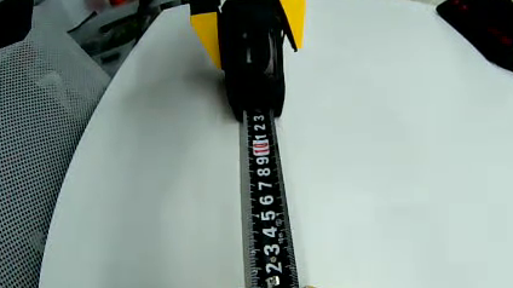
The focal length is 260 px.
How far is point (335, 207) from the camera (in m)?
0.15
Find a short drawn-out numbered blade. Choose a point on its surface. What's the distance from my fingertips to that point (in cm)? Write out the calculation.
Where the fingertips would meet: at (284, 280), depth ≈ 12.5 cm
Short drawn-out numbered blade: at (270, 245), depth ≈ 13.1 cm
Forward = object depth - fingertip depth = 13.1 - 12.5 = 0.6 cm
Right of the fingertips ≈ -0.8 cm
Down from the fingertips ≈ -1.8 cm
Total distance = sqrt(forward^2 + right^2 + down^2) = sqrt(0.6^2 + (-0.8)^2 + (-1.8)^2) = 2.1 cm
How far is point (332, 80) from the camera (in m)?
0.23
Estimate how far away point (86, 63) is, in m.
0.25
